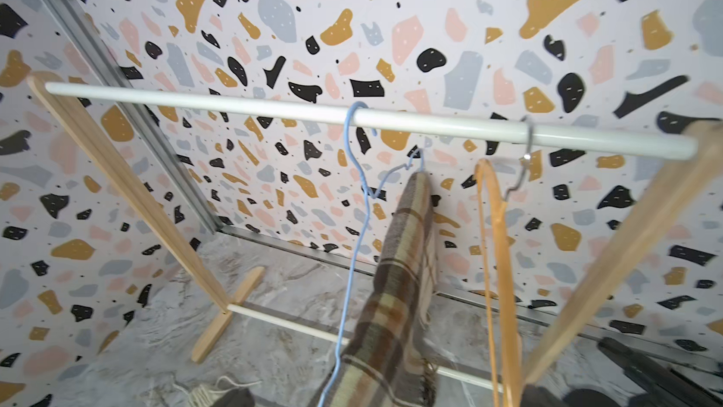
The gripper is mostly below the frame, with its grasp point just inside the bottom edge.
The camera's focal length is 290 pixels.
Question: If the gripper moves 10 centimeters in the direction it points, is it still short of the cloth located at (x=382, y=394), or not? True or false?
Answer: True.

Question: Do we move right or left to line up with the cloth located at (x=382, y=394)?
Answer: Left.

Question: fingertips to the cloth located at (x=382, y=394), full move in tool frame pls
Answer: Left 1.0 centimeters, then down 22.1 centimeters, then forward 16.7 centimeters.

